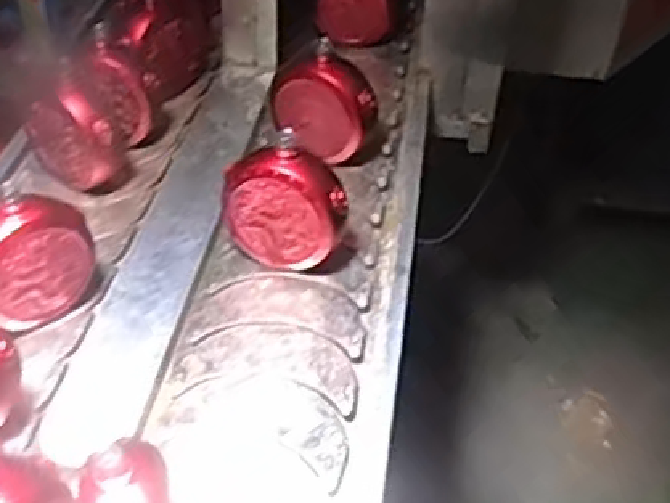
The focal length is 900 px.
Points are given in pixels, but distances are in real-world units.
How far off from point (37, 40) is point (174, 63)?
276 mm

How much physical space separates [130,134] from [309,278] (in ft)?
1.079

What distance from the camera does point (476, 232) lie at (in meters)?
1.969

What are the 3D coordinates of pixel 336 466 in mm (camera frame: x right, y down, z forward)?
(1, 193, 805)

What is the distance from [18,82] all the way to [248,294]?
67.4 centimetres

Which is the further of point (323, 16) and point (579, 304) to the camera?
point (579, 304)

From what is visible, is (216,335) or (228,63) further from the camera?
(228,63)

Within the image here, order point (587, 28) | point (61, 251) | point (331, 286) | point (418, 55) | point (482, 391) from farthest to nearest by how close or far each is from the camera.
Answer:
point (482, 391) → point (587, 28) → point (418, 55) → point (331, 286) → point (61, 251)

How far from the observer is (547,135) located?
7.054 ft

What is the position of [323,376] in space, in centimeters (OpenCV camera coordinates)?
(-1.1, 12.4, 89.3)

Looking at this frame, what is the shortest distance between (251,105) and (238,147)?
3.67 inches

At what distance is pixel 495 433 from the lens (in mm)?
1701

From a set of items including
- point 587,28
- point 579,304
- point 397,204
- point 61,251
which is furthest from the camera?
point 579,304

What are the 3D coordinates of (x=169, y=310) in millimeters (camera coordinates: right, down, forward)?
(-174, 62, 941)

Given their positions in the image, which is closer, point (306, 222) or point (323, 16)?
point (306, 222)

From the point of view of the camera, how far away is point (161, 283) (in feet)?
3.170

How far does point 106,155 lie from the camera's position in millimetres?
1080

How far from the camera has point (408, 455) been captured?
5.282ft

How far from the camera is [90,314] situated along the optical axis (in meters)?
0.942

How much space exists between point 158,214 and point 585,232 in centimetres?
145.8

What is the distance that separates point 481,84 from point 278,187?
51.2cm

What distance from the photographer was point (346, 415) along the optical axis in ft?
2.810

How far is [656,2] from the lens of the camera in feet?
5.086
